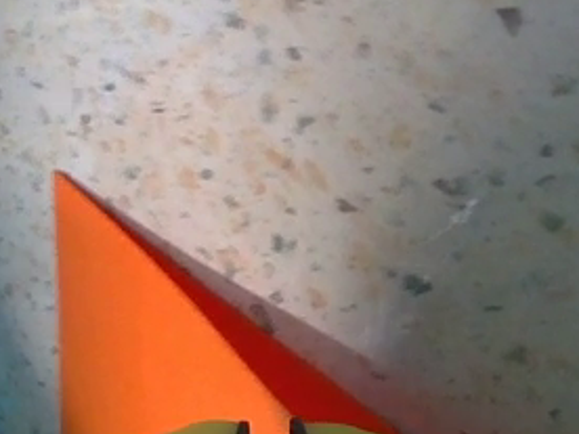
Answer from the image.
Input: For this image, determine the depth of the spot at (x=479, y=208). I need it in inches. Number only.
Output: 3.2
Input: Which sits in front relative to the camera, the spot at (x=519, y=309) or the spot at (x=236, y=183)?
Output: spot at (x=519, y=309)
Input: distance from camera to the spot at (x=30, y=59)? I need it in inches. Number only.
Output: 5.4
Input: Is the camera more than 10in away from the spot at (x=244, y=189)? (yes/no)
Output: no
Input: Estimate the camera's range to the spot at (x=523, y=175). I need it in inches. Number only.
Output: 3.0
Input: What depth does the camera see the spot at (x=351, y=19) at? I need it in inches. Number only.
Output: 3.4
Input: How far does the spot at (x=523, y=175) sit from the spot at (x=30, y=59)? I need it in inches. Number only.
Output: 3.6
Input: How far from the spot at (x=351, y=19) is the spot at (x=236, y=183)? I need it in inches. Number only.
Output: 1.2
